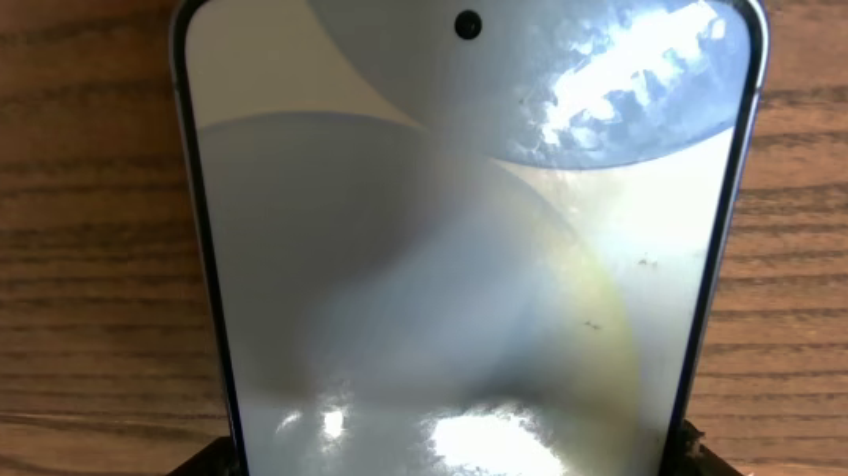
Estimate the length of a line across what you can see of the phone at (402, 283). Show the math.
Real size ≈ 7.6 cm
Opposite edges: (208, 283), (713, 283)
Size in pixels = 713 − 208 = 505 px
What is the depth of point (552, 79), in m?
0.07
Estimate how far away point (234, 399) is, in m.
0.08
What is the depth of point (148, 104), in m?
0.08
